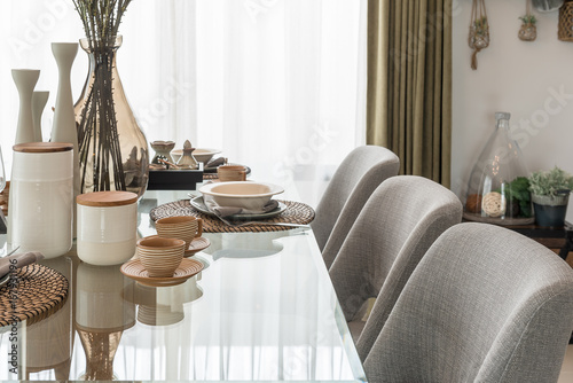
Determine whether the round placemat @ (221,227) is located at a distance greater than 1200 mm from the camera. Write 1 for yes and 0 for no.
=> 1
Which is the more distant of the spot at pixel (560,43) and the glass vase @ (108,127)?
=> The spot at pixel (560,43) sits farther back.
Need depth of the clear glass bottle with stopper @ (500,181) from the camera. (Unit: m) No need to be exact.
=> Roughly 3.84 m from the viewpoint.
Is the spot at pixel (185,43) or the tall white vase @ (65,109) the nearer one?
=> The nearer one is the tall white vase @ (65,109).
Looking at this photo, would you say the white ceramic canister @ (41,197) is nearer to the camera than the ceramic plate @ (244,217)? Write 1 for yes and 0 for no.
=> 1
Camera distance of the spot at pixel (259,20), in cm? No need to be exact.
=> It's about 394 cm away.
